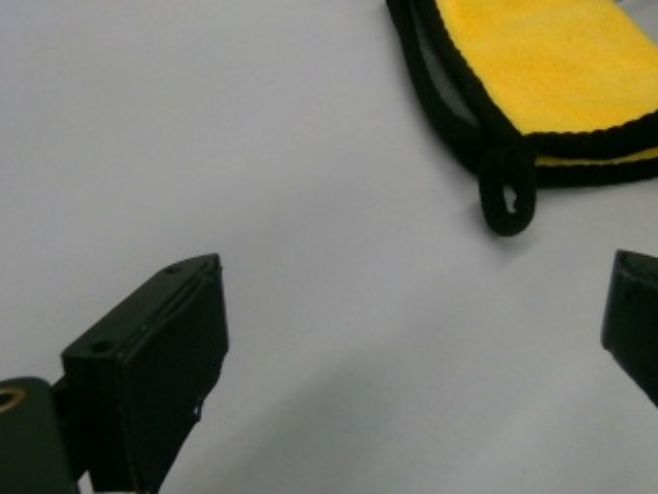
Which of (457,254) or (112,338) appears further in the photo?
(457,254)

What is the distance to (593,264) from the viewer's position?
17.3 centimetres

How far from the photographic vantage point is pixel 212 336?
8.9 cm

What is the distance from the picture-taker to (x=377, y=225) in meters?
0.187

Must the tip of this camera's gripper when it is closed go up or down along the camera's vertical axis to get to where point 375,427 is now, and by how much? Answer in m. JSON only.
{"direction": "down", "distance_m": 0.048}

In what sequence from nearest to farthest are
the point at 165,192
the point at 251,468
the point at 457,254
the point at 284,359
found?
the point at 251,468, the point at 284,359, the point at 457,254, the point at 165,192

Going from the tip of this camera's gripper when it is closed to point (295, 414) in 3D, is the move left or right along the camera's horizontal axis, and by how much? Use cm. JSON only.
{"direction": "left", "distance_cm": 3.0}

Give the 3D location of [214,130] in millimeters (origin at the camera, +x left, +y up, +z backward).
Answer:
(56, 57, -225)

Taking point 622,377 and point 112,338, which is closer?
point 112,338

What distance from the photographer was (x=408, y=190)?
0.200 m

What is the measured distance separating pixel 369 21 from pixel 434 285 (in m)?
0.209

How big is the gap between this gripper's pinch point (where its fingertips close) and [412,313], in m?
0.053

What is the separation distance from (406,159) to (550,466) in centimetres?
14.0

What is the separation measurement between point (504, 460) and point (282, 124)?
17.7cm

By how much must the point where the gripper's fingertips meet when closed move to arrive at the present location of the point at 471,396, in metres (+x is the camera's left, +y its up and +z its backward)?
(-0.027, -0.041, -0.030)

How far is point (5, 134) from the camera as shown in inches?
8.74

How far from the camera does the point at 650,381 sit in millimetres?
76

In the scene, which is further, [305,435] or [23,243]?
[23,243]

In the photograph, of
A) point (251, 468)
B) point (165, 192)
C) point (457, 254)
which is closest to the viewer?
point (251, 468)

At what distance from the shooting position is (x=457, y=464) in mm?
130

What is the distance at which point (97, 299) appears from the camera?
0.166 metres

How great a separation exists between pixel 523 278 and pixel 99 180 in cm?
18.4

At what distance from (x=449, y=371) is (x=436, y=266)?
1.70 inches

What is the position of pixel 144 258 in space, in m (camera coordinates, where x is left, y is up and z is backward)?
(0.070, -0.004, -0.177)

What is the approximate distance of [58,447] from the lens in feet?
0.177

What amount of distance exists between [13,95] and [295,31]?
0.158 metres

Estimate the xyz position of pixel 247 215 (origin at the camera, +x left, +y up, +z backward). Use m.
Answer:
(0.034, 0.013, -0.191)
